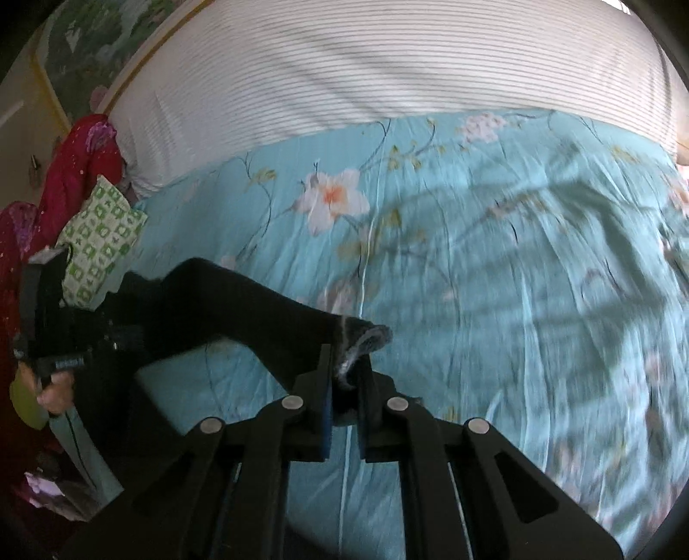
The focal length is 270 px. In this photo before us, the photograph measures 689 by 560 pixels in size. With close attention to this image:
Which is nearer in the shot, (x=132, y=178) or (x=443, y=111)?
(x=443, y=111)

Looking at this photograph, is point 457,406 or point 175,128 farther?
point 175,128

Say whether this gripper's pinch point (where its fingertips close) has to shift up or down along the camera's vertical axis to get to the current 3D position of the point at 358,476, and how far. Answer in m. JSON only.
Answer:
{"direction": "down", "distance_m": 0.104}

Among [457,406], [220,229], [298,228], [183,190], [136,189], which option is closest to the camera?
[457,406]

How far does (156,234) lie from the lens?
1.721 feet

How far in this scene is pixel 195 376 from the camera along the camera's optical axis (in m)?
0.248

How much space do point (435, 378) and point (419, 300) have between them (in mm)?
71

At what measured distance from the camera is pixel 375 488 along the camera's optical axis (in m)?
0.149

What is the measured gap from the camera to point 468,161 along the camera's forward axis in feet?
0.949

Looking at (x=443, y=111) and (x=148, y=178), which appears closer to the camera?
(x=443, y=111)

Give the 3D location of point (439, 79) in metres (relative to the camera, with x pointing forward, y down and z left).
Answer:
(0.301, -0.321, -0.153)

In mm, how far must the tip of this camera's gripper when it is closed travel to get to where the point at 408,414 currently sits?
59

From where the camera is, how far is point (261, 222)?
36.3 centimetres

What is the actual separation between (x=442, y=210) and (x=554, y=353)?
7.21 inches

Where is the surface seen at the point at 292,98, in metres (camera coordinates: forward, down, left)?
(0.373, -0.324, 0.087)

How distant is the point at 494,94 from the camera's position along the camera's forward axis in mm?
287

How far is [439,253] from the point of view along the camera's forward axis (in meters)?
0.237

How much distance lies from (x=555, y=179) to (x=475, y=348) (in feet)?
0.805

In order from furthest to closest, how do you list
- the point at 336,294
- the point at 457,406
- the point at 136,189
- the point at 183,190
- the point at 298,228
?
the point at 136,189 → the point at 183,190 → the point at 298,228 → the point at 336,294 → the point at 457,406

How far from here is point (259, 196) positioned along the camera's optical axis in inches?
15.54

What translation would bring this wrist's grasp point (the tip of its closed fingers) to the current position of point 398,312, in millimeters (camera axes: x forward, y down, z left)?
(90, -13, -47)

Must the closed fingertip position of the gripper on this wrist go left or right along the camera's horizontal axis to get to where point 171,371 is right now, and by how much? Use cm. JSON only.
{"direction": "left", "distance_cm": 20.9}

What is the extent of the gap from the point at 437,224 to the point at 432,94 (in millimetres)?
257

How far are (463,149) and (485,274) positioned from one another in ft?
0.669

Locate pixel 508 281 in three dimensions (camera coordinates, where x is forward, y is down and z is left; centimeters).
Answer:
(19.1, -0.2, -14.0)

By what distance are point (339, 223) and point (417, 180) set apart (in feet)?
0.368

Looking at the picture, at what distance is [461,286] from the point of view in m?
0.209
